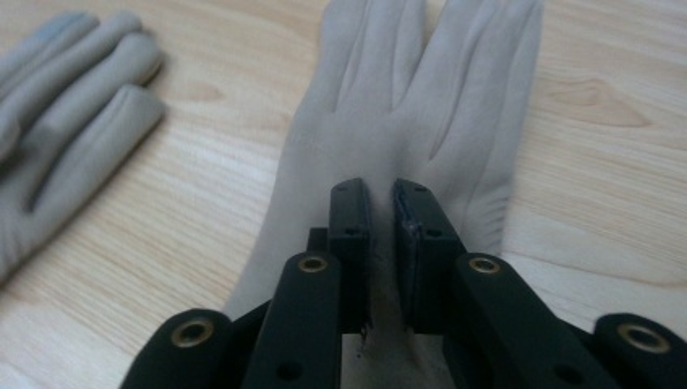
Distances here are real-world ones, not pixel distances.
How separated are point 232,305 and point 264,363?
5.2 centimetres

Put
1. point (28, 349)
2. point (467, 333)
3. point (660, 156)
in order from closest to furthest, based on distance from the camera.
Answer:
point (467, 333) < point (28, 349) < point (660, 156)

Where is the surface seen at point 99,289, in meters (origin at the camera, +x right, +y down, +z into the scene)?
(-0.076, 0.030, 0.110)

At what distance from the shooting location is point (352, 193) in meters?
0.093

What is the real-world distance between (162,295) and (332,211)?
2.57 inches

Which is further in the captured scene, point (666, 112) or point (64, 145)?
point (666, 112)

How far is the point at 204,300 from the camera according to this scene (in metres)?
0.108

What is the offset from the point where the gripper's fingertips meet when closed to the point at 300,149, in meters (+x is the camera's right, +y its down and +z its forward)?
(-0.022, -0.021, 0.001)

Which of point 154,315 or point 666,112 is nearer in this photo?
point 154,315

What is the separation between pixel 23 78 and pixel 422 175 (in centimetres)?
15.3

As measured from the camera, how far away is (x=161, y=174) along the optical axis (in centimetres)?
13.0

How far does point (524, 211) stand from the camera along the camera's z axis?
0.386ft

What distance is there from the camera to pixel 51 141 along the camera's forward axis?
11.8cm

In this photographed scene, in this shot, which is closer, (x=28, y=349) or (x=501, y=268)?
(x=501, y=268)

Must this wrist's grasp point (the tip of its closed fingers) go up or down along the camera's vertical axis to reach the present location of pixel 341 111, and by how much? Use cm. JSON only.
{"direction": "up", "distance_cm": 3.5}

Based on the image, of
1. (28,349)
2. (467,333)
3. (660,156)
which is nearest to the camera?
(467,333)

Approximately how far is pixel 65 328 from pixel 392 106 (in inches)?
4.83

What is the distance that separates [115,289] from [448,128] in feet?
0.378

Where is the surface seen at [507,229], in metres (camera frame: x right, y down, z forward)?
(0.051, 0.011, 0.109)

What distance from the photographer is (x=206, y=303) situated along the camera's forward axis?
0.107 meters

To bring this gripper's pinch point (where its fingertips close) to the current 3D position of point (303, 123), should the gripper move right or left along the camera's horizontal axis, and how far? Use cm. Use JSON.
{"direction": "left", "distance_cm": 2.2}

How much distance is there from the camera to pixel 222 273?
0.112 m

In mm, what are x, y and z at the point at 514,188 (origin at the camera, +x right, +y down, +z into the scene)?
(58, -2, 118)

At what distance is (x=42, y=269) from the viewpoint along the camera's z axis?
0.113 m

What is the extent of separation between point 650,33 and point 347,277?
0.645 ft

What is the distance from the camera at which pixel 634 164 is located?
0.431 ft

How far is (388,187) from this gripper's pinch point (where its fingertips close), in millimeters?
15
